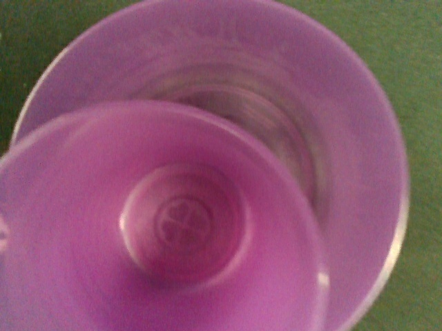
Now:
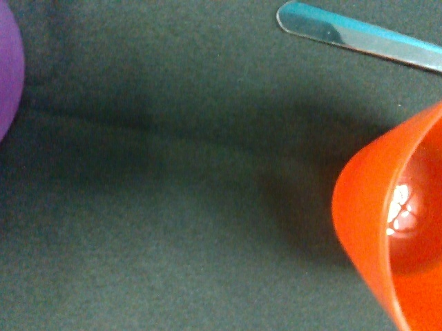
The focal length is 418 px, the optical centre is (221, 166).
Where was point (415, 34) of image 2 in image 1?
out of view
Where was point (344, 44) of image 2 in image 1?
out of view
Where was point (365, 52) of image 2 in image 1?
out of view
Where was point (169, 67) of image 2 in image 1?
out of view
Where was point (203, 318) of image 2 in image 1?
out of view
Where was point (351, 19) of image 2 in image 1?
out of view
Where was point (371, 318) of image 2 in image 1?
out of view
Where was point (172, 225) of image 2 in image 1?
out of view
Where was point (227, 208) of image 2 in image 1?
out of view
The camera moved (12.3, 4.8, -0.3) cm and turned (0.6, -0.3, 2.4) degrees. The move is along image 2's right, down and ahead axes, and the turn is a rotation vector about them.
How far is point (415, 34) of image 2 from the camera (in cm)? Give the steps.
In image 1: out of view, so can't triangulate
Depth ≈ 17.3 cm
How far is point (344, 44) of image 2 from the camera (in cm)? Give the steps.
In image 1: out of view, so can't triangulate
Depth ≈ 17.3 cm
